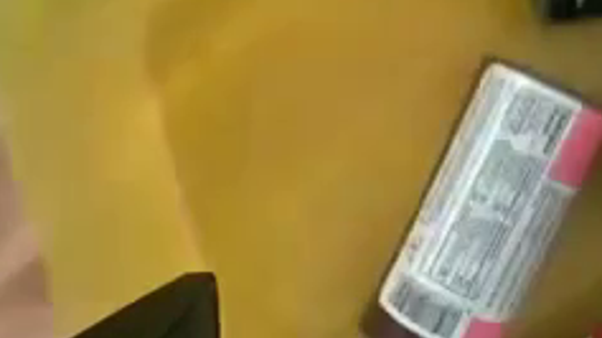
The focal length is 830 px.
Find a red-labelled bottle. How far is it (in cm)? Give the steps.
Position in the image: (532, 133)
Endpoints: (392, 264), (505, 321)
Size in pixels = sqrt((505 - 392)^2 + (321 - 264)^2) = 127 px
Physical size: about 2.9 cm
Depth = focal length * physical size / size in pixels = 830 * 2.9 / 127 = 19.0 cm
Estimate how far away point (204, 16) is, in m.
0.222
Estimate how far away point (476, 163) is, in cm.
18.5
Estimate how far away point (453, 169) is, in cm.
18.9
